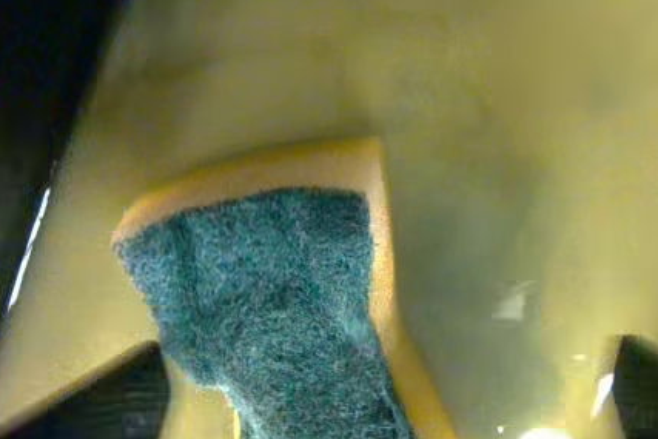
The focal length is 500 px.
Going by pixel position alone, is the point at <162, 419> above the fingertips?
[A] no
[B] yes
[A] no
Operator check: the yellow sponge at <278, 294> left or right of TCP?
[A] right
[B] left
[B] left
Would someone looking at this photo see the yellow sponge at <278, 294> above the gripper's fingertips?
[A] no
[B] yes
[B] yes
